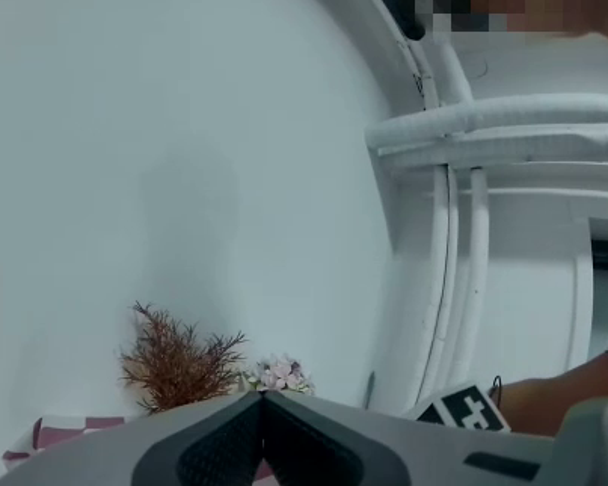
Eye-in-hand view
the dried plant @ (175, 362) distance from lens: 35.2 centimetres
estimated depth of the point at (211, 381): 37.4 centimetres
the point at (406, 263) depth from viewpoint: 141.1 centimetres
the point at (231, 266) distance to camera: 54.2 centimetres
d(the point at (128, 403), the dried plant @ (175, 362)): 16.3 centimetres
closest to lens, the point at (454, 145) or the point at (128, 403): the point at (128, 403)
the point at (258, 375) camera range: 51.8 centimetres
the point at (130, 382) depth value: 32.6 centimetres
